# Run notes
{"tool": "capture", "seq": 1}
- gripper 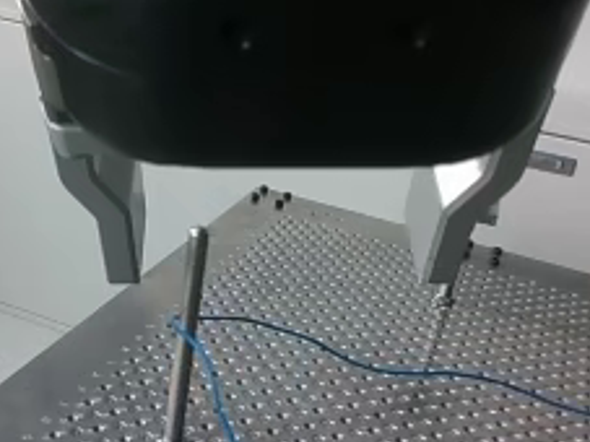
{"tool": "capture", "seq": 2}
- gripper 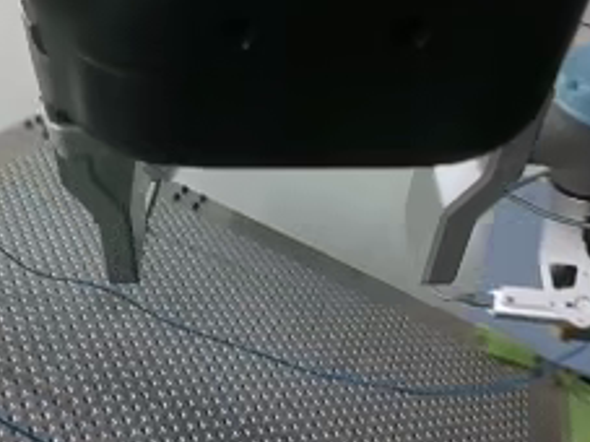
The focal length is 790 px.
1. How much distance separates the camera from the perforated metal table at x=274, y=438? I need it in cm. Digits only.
75.2
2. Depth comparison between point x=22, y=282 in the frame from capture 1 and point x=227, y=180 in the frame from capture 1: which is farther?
point x=22, y=282 in the frame from capture 1
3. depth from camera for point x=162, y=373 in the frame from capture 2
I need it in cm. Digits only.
76.5
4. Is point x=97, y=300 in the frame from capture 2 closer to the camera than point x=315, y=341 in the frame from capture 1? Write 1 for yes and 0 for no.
0
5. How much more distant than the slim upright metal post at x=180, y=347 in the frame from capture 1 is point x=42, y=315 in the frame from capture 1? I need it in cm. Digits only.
131.8
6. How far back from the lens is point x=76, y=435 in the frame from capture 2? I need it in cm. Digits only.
65.8
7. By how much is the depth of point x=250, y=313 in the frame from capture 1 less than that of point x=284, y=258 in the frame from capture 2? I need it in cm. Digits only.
38.0
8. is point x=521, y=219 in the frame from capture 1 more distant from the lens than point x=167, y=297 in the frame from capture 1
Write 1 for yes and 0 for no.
1
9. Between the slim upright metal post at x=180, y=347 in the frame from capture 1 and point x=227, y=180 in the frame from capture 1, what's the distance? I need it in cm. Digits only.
103.5
